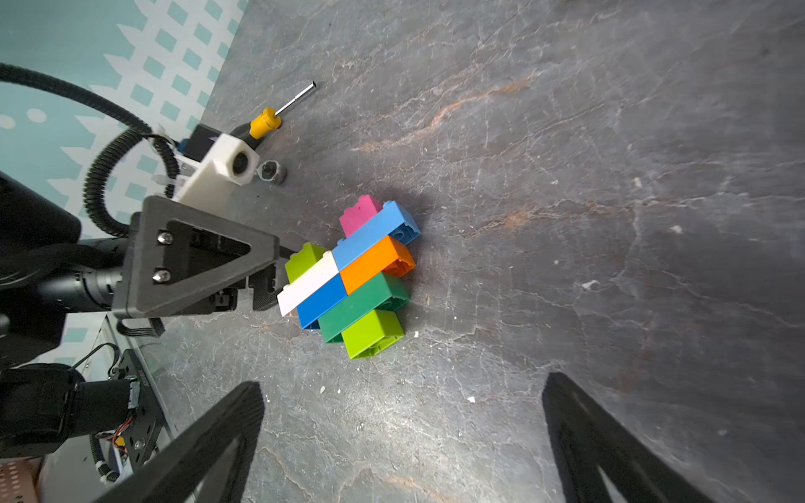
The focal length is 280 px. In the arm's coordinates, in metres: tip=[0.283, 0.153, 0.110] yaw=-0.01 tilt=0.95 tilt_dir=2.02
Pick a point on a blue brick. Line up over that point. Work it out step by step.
Blue brick: pixel (331, 294)
Where the gripper would land: (483, 383)
Error right in the picture ≈ -0.102 m
Error up in the picture ≈ 0.055 m
Picture right, in the arm's axes = (cos(yaw), sin(yaw)) = (cos(-0.01), sin(-0.01)) = (1.000, -0.010)
Picture up, in the arm's axes = (-sin(yaw), cos(yaw)) = (0.010, 1.000)
Move = error right · picture right + error up · picture up = -0.102 · (1.000, -0.010) + 0.055 · (0.010, 1.000) = (-0.101, 0.056) m
Goal = tip + move = (0.283, 0.153) + (-0.101, 0.056) = (0.182, 0.209) m
Length of the move = √((-0.101)² + 0.056²) = 0.115 m
Lined up to begin with (within 0.02 m)? 0.115 ≥ 0.02, so no
